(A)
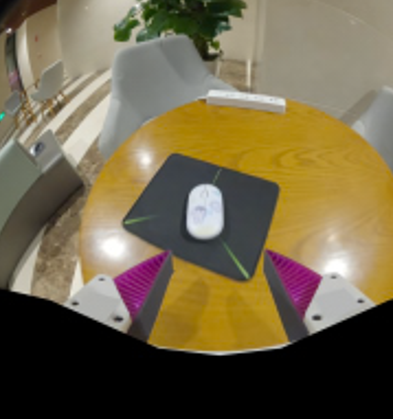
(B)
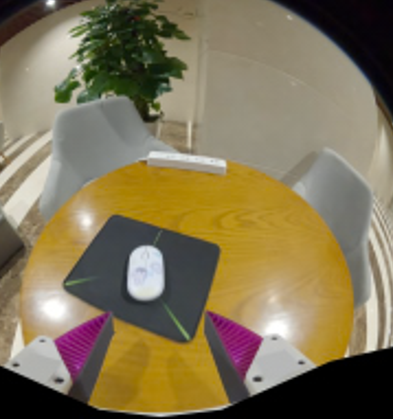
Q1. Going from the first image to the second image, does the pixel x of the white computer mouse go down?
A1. yes

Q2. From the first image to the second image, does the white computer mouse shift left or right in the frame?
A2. left

